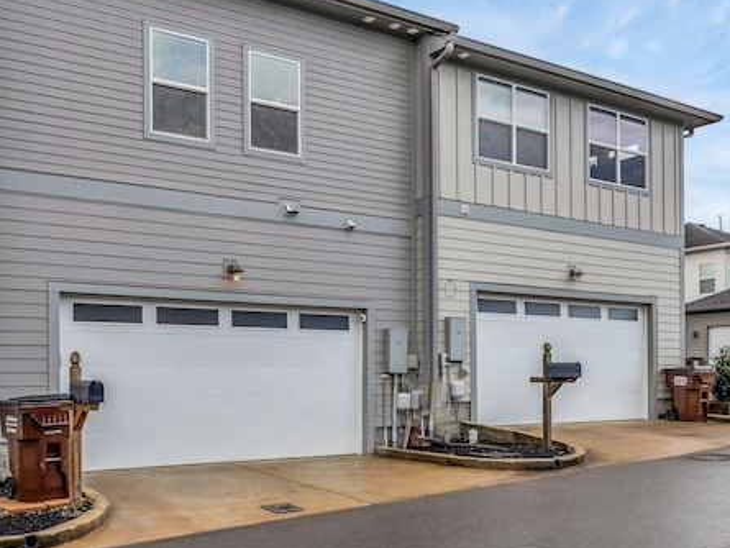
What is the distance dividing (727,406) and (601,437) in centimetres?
418

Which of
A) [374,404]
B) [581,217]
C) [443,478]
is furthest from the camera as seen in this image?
[581,217]

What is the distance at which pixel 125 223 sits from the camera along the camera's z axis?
931cm

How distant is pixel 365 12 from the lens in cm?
1110

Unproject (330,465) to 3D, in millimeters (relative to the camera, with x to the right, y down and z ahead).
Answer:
(-440, 2402, 10150)

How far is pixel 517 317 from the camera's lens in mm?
12879

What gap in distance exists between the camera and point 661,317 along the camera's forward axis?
14.9 m

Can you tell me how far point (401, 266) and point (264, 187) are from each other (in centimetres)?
245

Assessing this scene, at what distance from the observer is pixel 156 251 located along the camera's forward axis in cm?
952

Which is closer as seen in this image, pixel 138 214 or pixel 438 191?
pixel 138 214

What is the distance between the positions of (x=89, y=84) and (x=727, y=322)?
59.2 ft

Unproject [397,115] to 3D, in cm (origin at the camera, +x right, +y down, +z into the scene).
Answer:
(48, -234, 1181)

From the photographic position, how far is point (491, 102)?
12.6m

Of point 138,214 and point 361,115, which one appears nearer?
point 138,214

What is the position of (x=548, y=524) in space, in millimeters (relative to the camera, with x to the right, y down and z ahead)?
(1491, 2037, 6709)

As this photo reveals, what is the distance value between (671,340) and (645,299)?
1.11 m

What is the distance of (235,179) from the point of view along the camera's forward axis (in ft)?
33.4

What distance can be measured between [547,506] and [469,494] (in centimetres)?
89

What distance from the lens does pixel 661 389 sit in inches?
580

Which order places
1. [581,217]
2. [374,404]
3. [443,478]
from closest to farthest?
1. [443,478]
2. [374,404]
3. [581,217]

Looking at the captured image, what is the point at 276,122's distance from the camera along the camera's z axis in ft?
34.8

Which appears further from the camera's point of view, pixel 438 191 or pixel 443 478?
pixel 438 191

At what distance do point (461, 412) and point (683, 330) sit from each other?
5.80 m
